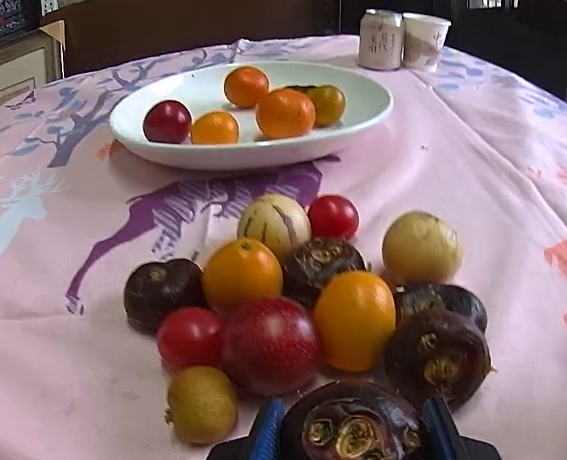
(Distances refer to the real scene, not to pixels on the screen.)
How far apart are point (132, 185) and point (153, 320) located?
16.0cm

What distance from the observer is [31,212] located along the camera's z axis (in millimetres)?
293

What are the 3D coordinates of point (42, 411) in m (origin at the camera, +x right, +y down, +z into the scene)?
(-0.113, 0.074, 0.154)

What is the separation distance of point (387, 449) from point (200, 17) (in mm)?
1334

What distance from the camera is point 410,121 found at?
1.326ft

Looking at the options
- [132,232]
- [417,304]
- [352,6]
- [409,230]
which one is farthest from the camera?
[352,6]

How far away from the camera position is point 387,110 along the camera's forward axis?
1.072 feet

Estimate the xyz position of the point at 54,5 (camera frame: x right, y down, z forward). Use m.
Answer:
(-0.755, -0.748, 1.062)

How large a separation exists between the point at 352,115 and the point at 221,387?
0.985ft

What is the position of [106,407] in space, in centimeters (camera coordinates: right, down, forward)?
(-7.9, 7.2, 15.8)

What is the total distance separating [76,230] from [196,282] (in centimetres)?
13.4

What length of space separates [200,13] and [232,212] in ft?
3.749

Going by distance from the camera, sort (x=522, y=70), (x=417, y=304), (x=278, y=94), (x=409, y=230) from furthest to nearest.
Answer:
(x=522, y=70) > (x=278, y=94) > (x=409, y=230) > (x=417, y=304)

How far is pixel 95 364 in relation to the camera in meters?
0.177

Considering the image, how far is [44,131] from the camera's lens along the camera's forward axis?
1.491 ft

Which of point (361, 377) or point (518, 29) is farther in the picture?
point (518, 29)

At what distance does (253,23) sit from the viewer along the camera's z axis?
1.213 metres

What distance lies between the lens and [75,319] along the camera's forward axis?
201 mm

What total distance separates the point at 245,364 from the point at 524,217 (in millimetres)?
223

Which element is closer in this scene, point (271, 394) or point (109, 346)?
point (271, 394)

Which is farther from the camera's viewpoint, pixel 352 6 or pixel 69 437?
pixel 352 6

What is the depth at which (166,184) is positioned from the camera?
0.308 metres

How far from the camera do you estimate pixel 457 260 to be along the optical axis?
0.641 feet
